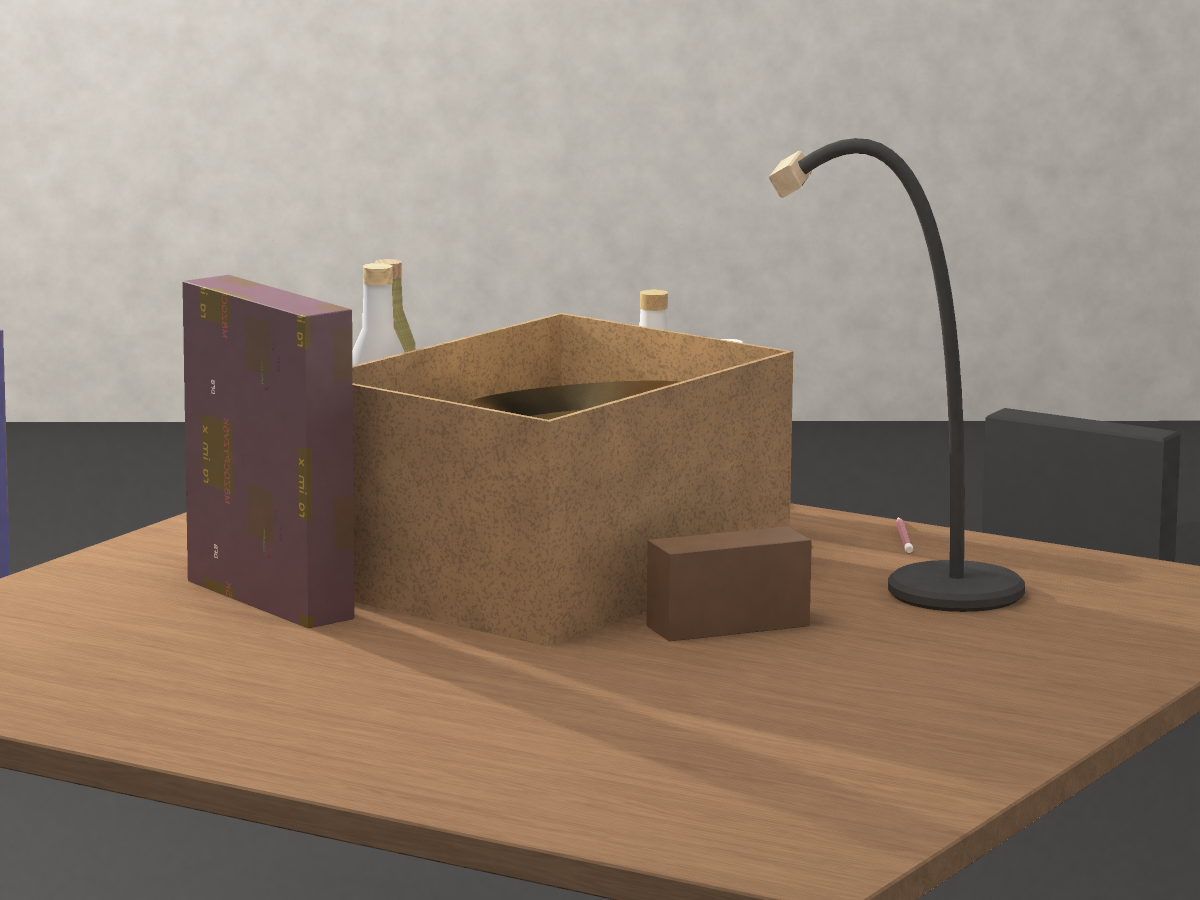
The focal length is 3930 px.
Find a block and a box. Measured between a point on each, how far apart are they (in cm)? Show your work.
Block: at (728, 583), depth: about 376.1 cm
Box: at (269, 448), depth: about 379.1 cm
Gap across the image: about 46.1 cm
Depth gap = 379.1 - 376.1 = 3.0 cm
Total distance = sqrt(gap across the image^2 + depth gap^2) = sqrt(46.1^2 + 3.0^2) = 46.2 cm
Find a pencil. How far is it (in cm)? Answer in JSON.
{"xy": [904, 536], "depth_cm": 410.4}
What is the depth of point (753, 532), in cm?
380.9
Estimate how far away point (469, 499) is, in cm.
375.7
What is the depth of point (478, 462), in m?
3.74
